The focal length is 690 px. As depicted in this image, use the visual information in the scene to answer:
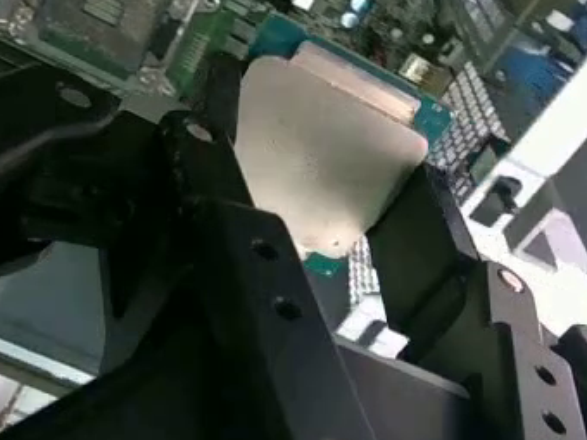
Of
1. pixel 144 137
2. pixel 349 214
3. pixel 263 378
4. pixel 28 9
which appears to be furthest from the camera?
pixel 28 9

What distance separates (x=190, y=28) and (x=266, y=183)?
224 millimetres

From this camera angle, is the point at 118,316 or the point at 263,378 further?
the point at 118,316

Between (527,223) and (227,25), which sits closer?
(227,25)

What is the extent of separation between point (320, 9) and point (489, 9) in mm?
105

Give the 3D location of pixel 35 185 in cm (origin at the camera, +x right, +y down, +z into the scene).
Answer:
(-3.7, -0.5, 9.8)

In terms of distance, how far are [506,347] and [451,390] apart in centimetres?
1.1

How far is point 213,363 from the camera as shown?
78 mm

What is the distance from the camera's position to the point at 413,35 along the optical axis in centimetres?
34.4

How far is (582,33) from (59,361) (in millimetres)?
231

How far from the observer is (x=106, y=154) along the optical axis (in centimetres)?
10.3

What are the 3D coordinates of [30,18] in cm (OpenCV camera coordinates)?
(-13.6, -10.4, 34.2)

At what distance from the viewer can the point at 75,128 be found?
0.096 meters

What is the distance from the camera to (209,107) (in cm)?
12.2

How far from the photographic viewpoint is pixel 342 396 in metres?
0.071

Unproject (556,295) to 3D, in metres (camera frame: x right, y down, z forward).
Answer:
(0.174, 0.050, 0.460)

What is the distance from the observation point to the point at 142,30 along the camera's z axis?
0.346 metres

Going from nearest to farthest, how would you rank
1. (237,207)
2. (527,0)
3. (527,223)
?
(237,207) → (527,0) → (527,223)

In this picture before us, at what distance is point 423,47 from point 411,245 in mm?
228

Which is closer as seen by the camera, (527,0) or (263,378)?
(263,378)

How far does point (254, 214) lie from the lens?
0.301ft

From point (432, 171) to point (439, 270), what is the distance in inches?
1.05

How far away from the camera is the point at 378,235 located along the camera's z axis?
15.3 cm
